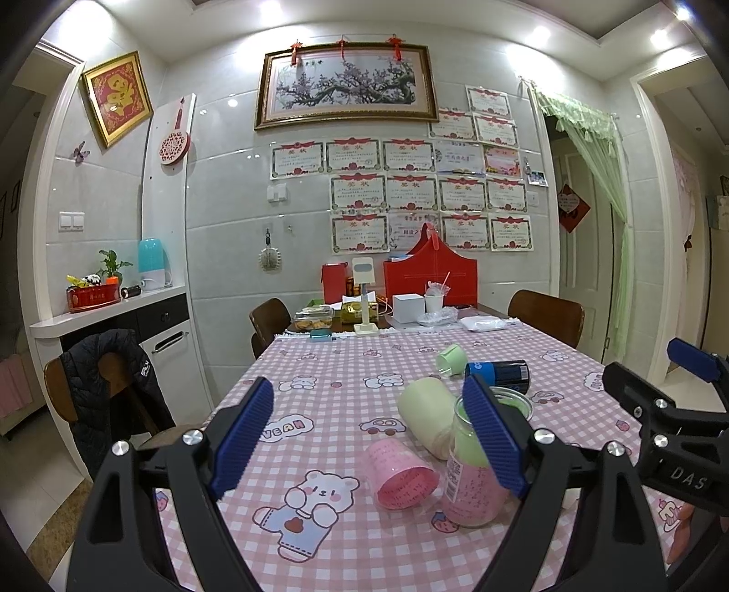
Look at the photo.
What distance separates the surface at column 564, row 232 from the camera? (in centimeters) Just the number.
195.3

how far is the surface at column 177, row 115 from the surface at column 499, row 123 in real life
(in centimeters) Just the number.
191.6

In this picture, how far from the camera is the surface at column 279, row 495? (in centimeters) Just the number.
26.0

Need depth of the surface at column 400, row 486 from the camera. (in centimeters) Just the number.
24.3

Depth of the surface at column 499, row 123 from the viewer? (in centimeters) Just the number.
124.7

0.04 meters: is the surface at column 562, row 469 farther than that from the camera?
Yes.

